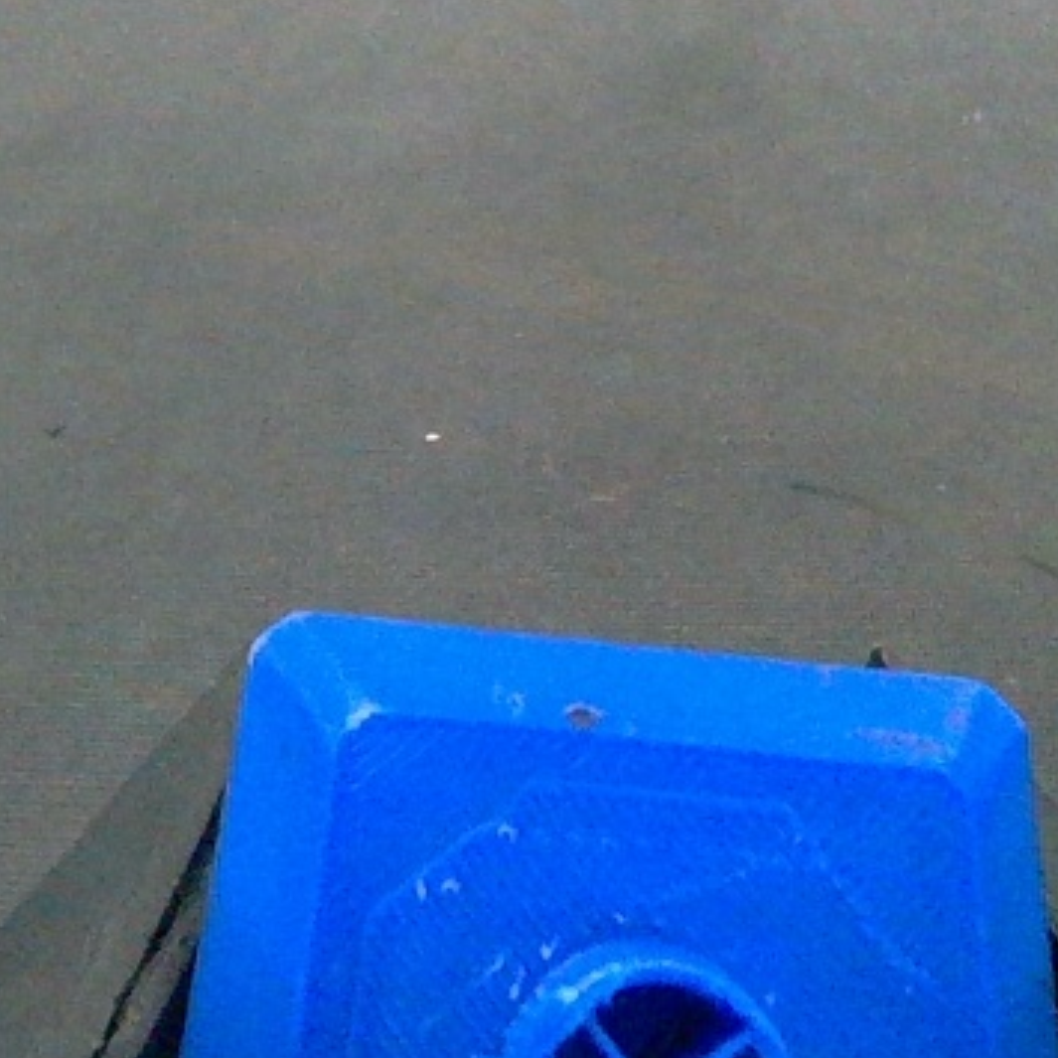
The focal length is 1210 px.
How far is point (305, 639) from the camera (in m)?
0.074
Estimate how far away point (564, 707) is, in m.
0.069
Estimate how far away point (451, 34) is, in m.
0.671
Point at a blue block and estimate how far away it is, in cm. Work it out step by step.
Pixel: (627, 830)
Endpoints: (222, 838), (1038, 838)
Size in pixels = 1038 − 222 = 816 px
Real size ≈ 4.7 cm
Depth = focal length × real size / size in pixels = 1210 × 4.7 / 816 = 7.0 cm
